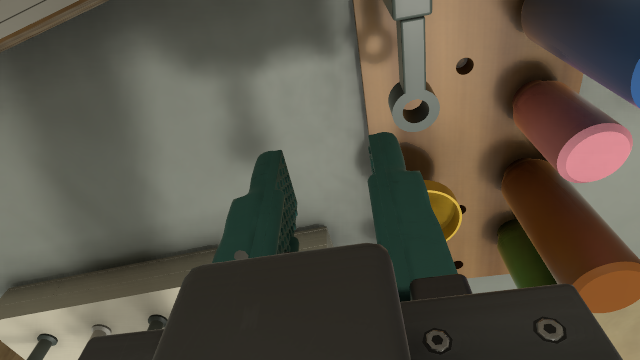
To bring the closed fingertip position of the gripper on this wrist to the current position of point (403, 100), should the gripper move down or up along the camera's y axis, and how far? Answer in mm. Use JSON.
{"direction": "up", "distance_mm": 33}

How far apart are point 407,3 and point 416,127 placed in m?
0.06

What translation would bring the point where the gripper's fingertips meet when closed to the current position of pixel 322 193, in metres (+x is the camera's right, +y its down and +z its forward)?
(-0.002, 0.015, 0.169)

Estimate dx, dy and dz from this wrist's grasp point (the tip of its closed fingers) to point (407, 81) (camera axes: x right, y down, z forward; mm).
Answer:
(35, -40, 14)

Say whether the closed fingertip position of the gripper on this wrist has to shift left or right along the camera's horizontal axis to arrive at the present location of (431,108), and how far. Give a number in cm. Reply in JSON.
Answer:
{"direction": "right", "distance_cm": 4.8}

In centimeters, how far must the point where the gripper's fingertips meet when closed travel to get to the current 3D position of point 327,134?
14.0

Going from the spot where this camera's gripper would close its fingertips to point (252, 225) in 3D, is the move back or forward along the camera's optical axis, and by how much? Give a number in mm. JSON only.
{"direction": "back", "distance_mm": 43}

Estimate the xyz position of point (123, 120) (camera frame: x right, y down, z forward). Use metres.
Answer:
(-0.147, -0.045, 0.289)

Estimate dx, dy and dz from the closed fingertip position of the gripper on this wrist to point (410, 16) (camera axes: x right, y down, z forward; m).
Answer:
(0.032, -0.062, -0.003)

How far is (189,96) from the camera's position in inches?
10.94

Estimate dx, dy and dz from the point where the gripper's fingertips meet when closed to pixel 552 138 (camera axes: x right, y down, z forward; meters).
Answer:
(0.119, -0.018, 0.047)

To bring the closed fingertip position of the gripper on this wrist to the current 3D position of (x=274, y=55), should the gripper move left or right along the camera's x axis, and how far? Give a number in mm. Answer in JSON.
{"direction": "left", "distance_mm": 35}

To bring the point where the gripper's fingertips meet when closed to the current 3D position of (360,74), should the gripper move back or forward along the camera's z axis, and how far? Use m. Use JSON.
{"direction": "forward", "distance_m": 0.109}

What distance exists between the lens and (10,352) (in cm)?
100.2

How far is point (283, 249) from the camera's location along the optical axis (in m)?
0.13

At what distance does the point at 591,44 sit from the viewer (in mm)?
157

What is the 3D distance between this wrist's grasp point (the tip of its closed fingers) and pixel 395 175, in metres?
0.04

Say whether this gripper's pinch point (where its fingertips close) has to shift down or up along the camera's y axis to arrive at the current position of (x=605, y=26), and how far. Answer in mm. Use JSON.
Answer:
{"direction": "up", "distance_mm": 56}
